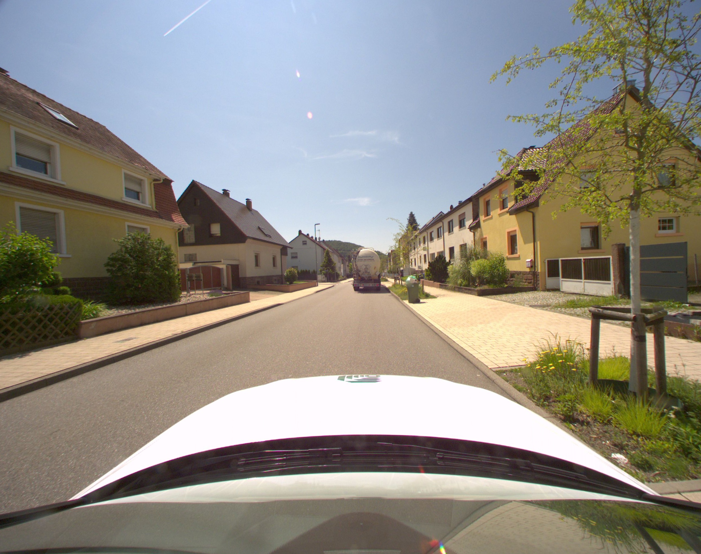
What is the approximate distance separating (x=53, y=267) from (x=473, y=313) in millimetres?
11536

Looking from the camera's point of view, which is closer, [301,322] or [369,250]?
[301,322]

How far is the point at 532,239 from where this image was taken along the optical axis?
13906 millimetres

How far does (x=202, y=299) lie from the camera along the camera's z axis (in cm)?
1248

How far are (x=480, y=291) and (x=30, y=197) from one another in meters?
18.4

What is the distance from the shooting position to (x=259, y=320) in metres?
9.45

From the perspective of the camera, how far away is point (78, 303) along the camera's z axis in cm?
624

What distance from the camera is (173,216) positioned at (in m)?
14.8

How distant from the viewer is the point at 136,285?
390 inches

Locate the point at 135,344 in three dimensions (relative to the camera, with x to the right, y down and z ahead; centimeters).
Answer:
(-471, 147, 562)

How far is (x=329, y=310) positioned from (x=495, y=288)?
353 inches

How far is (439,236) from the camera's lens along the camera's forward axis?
3257cm

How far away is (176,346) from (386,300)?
36.0ft

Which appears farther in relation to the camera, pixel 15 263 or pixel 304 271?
pixel 304 271

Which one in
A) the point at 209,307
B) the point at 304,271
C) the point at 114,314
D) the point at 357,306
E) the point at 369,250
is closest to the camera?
the point at 114,314

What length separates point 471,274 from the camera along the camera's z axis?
666 inches

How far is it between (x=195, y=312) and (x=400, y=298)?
10343 mm

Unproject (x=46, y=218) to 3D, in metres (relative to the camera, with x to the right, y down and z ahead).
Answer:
(-10.92, -1.99, 9.27)

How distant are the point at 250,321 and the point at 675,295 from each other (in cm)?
1317

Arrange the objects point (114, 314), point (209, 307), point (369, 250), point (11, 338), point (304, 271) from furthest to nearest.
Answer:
1. point (304, 271)
2. point (369, 250)
3. point (209, 307)
4. point (114, 314)
5. point (11, 338)

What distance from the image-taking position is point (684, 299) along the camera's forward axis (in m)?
7.50

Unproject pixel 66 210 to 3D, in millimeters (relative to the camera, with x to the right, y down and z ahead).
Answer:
(-10702, -2364, 9710)

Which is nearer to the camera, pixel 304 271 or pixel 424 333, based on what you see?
pixel 424 333
